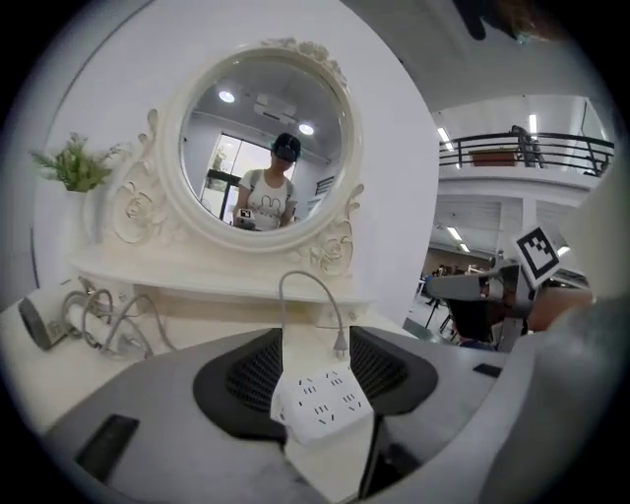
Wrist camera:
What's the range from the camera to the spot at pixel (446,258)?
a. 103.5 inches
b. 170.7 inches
b.
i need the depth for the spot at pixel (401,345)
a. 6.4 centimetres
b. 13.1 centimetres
a.
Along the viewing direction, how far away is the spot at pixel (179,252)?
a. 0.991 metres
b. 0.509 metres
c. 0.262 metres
c.
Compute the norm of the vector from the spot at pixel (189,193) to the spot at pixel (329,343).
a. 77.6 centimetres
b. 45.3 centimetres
b.
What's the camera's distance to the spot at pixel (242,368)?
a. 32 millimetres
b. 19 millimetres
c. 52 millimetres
c.
